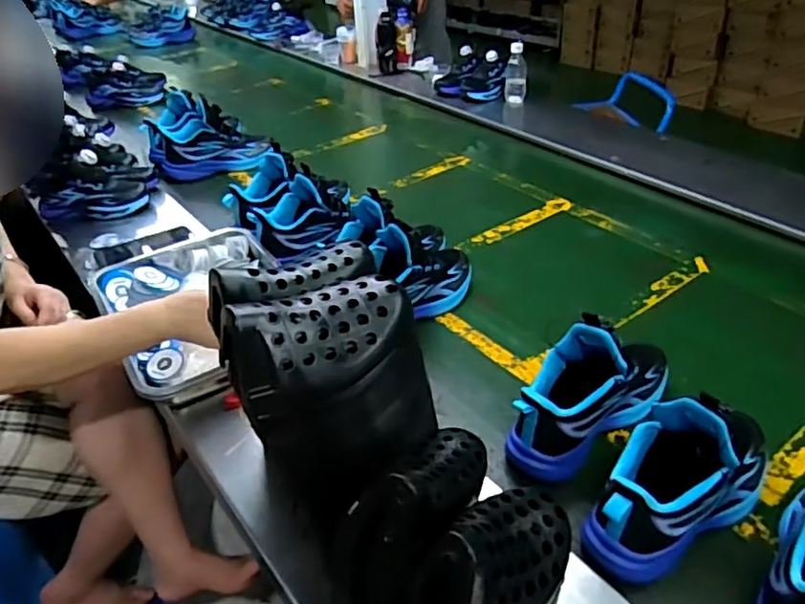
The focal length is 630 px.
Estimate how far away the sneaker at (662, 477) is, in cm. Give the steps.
Edges: (718, 399), (620, 581)
Actual span parallel to the image plane ≈ 20.4 cm
Span in the image = √((718 − 620)² + (581 − 399)²) = 207 px
Distance from the camera = focal length × actual span ÷ span in the image = 630 × 20.4 ÷ 207 = 62.1 cm
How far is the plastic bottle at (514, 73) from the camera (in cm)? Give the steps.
Edges: (515, 41), (515, 105)
Actual span parallel to the image plane ≈ 17.9 cm
Span in the image = 105 − 41 = 64 px
Distance from the camera = focal length × actual span ÷ span in the image = 630 × 17.9 ÷ 64 = 176.2 cm
